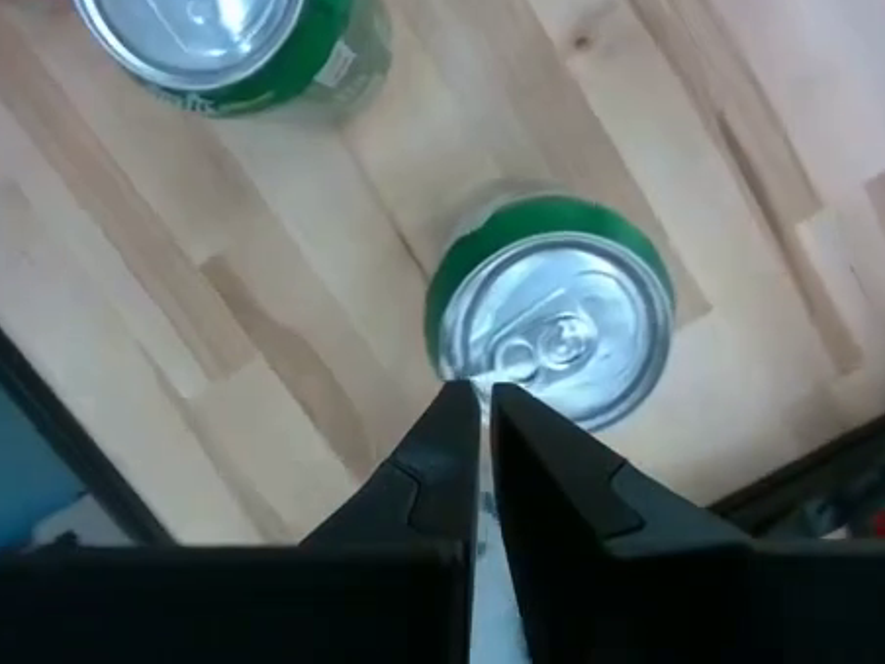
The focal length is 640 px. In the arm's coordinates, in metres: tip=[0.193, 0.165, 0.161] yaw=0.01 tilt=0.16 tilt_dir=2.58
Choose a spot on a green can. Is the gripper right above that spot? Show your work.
Green can: at (555, 330)
Going straight down, the gripper lands at: (507, 339)
Error right in the image ≈ 0.011 m
Error up in the image ≈ 0.002 m
Image right, in the arm's axes = (cos(yaw), sin(yaw)) = (cos(0.01), sin(0.01)) = (1.000, 0.010)
Image up, in the arm's axes = (-sin(yaw), cos(yaw)) = (-0.010, 1.000)
Move = error right × image right + error up × image up = 0.011 × (1.000, 0.010) + 0.002 × (-0.010, 1.000) = (0.011, 0.002) m
New position = tip + move = (0.193, 0.165) + (0.011, 0.002) = (0.204, 0.167) m
Length of the move = √(0.011² + 0.002²) = 0.011 m
Lined up (within 0.02 m)? 0.011 < 0.02, so yes
